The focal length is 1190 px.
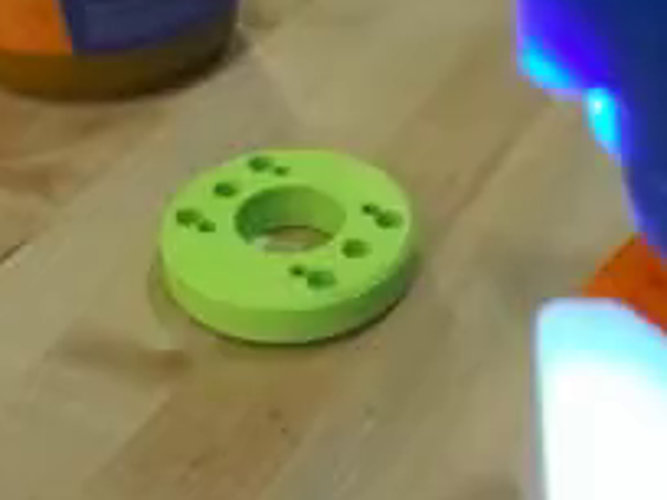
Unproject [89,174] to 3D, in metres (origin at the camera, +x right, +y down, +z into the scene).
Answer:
(-0.094, -0.030, 0.482)

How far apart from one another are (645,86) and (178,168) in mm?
404

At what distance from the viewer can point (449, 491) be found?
14.01 inches

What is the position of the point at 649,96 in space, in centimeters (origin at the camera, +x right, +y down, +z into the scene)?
(2.5, -1.2, 9.0)

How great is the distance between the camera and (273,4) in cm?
58.4

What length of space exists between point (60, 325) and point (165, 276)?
0.126 ft

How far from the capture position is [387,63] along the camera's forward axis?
21.29 inches

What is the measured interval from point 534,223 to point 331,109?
11.1cm

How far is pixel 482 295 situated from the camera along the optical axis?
1.376 ft

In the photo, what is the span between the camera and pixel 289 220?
1.450 ft

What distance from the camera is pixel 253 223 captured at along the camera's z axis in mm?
435

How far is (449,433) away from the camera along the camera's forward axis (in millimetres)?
372

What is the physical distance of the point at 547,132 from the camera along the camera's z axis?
49.3 cm

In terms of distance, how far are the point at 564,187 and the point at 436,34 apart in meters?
0.128

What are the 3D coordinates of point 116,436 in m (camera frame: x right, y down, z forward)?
(-0.065, 0.056, 0.379)

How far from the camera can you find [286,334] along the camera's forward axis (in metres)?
0.396
